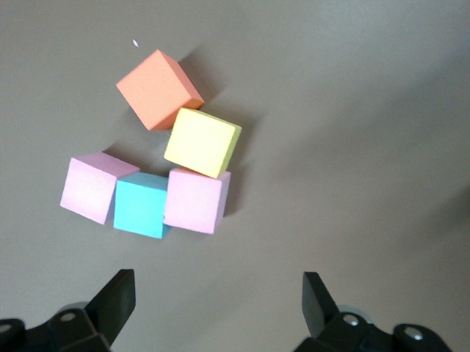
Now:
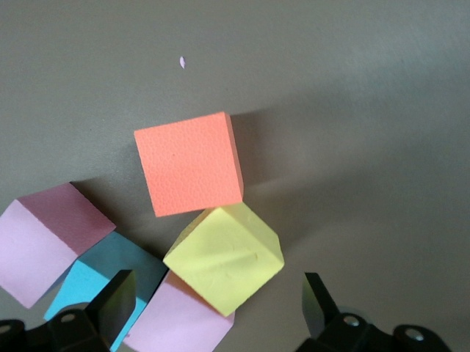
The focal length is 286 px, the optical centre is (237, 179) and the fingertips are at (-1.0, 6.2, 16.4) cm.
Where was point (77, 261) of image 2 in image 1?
[118, 181]
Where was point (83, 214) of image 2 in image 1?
[115, 163]
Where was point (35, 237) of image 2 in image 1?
[90, 176]
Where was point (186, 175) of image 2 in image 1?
[153, 96]
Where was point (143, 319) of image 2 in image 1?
[169, 202]
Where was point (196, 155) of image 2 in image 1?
[154, 81]
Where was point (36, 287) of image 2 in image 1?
[102, 208]
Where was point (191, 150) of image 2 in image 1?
[150, 80]
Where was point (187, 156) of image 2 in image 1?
[149, 85]
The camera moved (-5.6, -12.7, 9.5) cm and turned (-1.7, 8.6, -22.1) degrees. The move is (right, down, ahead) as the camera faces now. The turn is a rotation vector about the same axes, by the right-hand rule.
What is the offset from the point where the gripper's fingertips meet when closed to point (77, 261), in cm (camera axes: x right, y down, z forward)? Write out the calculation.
Same point in image 1: (118, 181)
Lens distortion: small
With the camera's turn undone = (118, 181) rotated by (1.7, -8.6, 22.1) degrees = (75, 115)
Shift in y = 115 - 261 = -146 px
Pixels from centre = 115 - 179 = -64 px
Depth = (focal length * move down - pixels from centre * move ahead) / shift = (286 * (-12.7) - (-64) * 9.5) / (-146) = (-3632.2 - (-608)) / (-146) = -3024.2 / (-146) = 20.7 cm
Right of the camera = (x - centre x) * depth / focal length = (77 - 237) * 20.7 / 286 = -11.6 cm
Down from the camera = (y - centre y) * depth / focal length = (261 - 179) * 20.7 / 286 = 5.9 cm
Offset = (right, down, depth) - fingertips = (-11.6, 5.9, 20.7) - (-1.0, 6.2, 16.4) = (-10.6, -0.3, 4.3) cm
Would closing now pinch that exact spot? no
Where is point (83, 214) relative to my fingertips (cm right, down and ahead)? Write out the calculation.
Same point in image 1: (115, 163)
Lens distortion: small
With the camera's turn undone = (115, 163) rotated by (1.7, -8.6, 22.1) degrees = (79, 96)
Shift in y = 96 - 214 = -118 px
Pixels from centre = 96 - 179 = -83 px
Depth = (focal length * move down - pixels from centre * move ahead) / shift = (286 * (-12.7) - (-83) * 9.5) / (-118) = (-3632.2 - (-788.5)) / (-118) = -2843.7 / (-118) = 24.1 cm
Right of the camera = (x - centre x) * depth / focal length = (83 - 237) * 24.1 / 286 = -13.0 cm
Down from the camera = (y - centre y) * depth / focal length = (214 - 179) * 24.1 / 286 = 2.9 cm
Offset = (right, down, depth) - fingertips = (-13.0, 2.9, 24.1) - (-1.0, 6.2, 16.4) = (-12.0, -3.3, 7.7) cm
Would closing now pinch that exact spot? no
